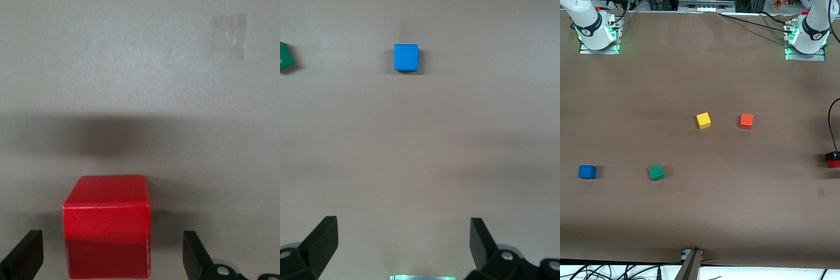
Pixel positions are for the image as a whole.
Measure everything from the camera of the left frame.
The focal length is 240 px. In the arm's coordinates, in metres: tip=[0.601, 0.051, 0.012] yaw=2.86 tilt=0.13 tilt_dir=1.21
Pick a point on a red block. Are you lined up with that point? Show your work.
Red block: at (107, 234)
Spot straight below the gripper: (113, 236)
Gap right in the image ≈ -0.001 m
Gap up in the image ≈ 0.018 m
Image right, in the arm's axes = (cos(yaw), sin(yaw)) = (cos(2.86), sin(2.86)) = (-0.961, 0.278)
Image up, in the arm's axes = (-sin(yaw), cos(yaw)) = (-0.278, -0.961)
Move = gap right · image right + gap up · image up = -0.001 · (-0.961, 0.278) + 0.018 · (-0.278, -0.961) = (-0.004, -0.018) m
Target = tip + move = (0.601, 0.051) + (-0.004, -0.018) = (0.597, 0.033) m
Distance to move = √((-0.004)² + (-0.018)²) = 0.018 m
Lined up (within 0.02 m)? 0.018 < 0.02, so yes
